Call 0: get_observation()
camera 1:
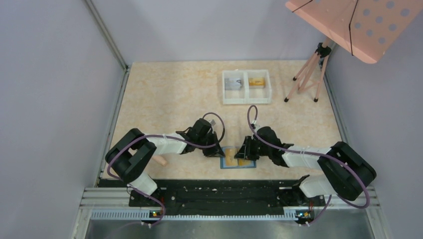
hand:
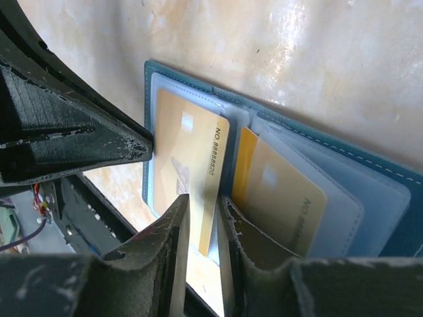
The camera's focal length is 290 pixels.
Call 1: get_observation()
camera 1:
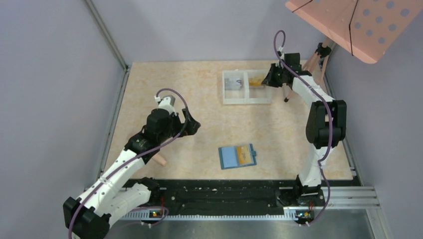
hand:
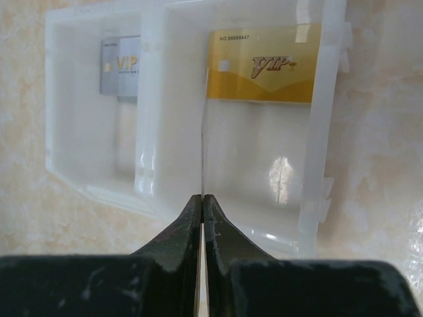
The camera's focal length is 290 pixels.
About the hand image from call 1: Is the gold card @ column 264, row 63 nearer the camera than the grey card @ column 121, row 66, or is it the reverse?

the gold card

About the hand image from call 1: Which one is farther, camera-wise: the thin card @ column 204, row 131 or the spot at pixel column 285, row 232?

the thin card @ column 204, row 131

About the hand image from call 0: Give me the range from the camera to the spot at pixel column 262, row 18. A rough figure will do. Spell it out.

eleven centimetres

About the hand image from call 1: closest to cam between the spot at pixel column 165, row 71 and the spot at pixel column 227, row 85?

the spot at pixel column 165, row 71

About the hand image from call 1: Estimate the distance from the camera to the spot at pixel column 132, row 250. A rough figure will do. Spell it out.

thirty-three centimetres

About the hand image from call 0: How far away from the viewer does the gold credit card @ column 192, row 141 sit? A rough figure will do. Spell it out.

fifteen centimetres

